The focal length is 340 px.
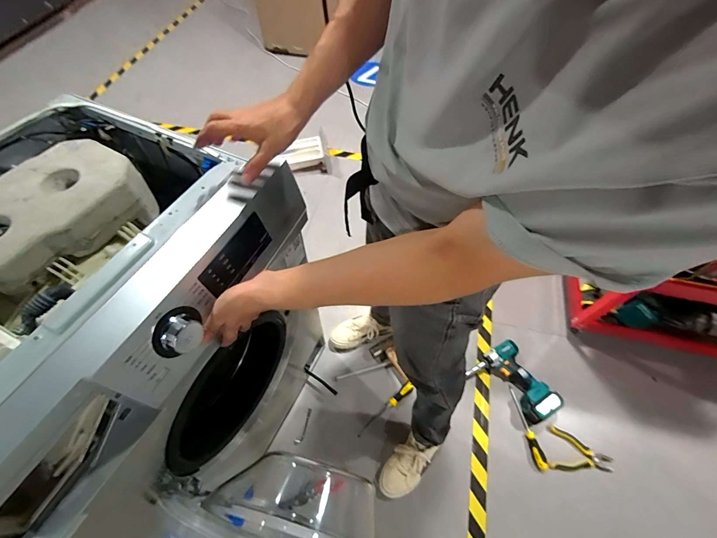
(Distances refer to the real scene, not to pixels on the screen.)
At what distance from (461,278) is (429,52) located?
190mm

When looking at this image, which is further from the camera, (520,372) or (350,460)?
(520,372)

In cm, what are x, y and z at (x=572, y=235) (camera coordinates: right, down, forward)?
(12.2, -1.9, 19.3)

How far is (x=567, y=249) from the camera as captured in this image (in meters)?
0.200

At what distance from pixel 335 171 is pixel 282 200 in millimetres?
1231

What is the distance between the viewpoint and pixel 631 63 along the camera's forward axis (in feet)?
0.444

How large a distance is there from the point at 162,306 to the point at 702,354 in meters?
1.707

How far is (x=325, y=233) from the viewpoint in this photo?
5.606 ft

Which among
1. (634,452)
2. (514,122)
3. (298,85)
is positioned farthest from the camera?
(634,452)

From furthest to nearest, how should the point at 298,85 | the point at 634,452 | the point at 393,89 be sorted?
the point at 634,452
the point at 298,85
the point at 393,89

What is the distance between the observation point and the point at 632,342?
4.245 ft

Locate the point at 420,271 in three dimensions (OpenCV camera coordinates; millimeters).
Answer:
(60, 3, 327)

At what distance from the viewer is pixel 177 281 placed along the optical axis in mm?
413

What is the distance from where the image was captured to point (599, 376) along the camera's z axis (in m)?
1.219

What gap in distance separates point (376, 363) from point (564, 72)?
3.634 ft

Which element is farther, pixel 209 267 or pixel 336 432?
pixel 336 432

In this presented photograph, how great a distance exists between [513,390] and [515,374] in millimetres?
53

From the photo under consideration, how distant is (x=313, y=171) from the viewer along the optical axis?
5.426 ft

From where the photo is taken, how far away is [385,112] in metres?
0.381

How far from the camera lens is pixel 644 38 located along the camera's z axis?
0.423 feet

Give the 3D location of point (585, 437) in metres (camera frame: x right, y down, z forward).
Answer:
(0.717, 0.533, 1.069)

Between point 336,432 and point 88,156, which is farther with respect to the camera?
point 336,432

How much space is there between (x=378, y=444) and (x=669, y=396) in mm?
1013
